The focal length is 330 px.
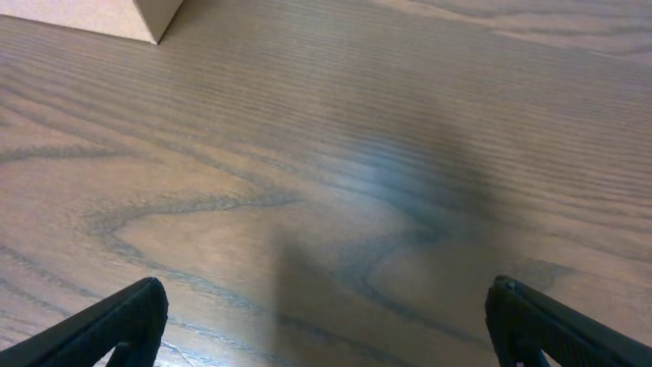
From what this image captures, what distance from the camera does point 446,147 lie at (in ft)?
0.701

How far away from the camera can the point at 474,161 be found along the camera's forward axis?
0.210 metres

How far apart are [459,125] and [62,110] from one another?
0.855 feet

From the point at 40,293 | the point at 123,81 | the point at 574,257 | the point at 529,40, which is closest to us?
the point at 40,293

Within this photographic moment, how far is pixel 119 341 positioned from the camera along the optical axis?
0.076m

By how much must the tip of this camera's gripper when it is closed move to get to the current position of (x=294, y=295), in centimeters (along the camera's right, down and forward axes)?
(-1.4, 2.4, 7.7)

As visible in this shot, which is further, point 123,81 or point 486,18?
point 486,18

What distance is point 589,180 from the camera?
20.8 centimetres

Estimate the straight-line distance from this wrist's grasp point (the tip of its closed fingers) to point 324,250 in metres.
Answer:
0.087

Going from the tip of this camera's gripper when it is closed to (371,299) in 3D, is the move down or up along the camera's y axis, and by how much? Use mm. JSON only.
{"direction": "down", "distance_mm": 26}

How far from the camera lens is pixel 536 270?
0.182 m

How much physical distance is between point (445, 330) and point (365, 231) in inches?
2.54

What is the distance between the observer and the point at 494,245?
187 mm

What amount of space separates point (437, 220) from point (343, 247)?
2.26 inches

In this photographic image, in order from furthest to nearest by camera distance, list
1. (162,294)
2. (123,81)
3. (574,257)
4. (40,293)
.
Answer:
(123,81) → (574,257) → (40,293) → (162,294)

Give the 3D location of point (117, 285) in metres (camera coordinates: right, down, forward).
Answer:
(-0.106, 0.054, 0.169)

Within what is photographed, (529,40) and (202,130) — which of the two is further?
(529,40)

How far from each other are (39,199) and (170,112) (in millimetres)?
88

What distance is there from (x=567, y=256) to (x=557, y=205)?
0.103 feet

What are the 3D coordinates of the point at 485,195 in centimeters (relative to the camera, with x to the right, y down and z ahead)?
(9.9, 0.8, 20.0)

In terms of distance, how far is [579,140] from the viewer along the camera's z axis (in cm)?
22.1

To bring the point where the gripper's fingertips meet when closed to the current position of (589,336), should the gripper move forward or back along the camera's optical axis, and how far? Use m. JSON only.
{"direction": "back", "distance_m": 0.031}

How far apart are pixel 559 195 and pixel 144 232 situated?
0.809 feet

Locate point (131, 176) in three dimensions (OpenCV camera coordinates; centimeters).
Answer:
(-11.3, -0.3, 19.5)

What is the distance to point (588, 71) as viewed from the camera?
24.8cm

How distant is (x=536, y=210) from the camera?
198mm
